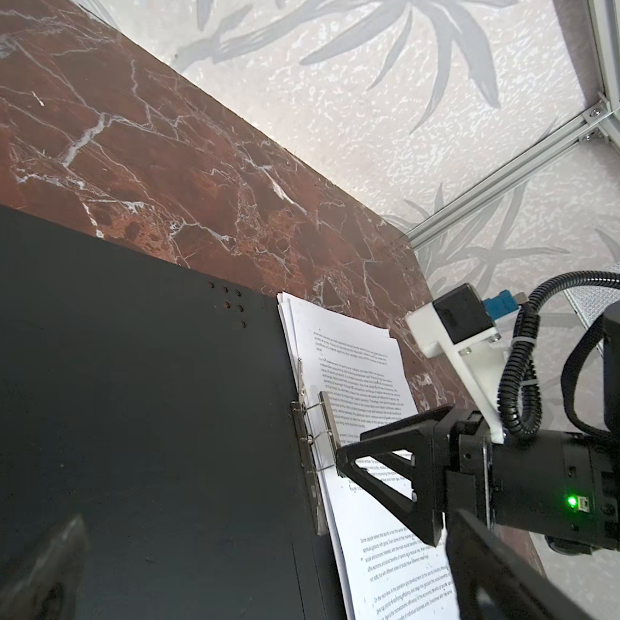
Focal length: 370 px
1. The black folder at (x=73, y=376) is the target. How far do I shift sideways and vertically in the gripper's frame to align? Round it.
Left: 11 cm and down: 3 cm.
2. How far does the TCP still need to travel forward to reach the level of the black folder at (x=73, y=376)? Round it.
Around 11 cm.
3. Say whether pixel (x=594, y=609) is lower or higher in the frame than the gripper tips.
Lower.
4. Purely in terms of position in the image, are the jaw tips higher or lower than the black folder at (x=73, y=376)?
Lower.
